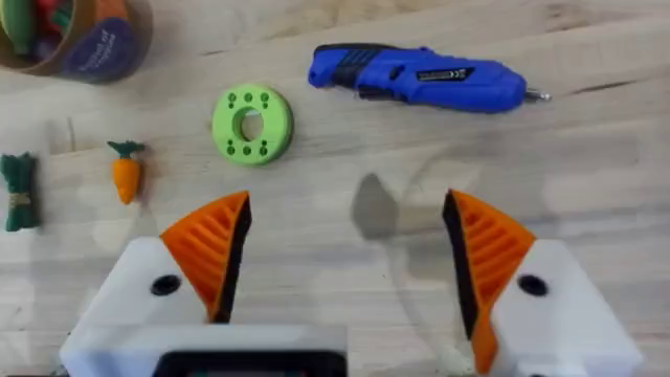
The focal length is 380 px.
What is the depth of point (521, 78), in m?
0.337
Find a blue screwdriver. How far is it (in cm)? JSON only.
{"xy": [408, 74], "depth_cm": 35.2}
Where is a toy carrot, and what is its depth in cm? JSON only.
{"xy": [127, 168], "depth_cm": 44.3}
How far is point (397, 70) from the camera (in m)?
0.356
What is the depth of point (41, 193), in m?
0.502
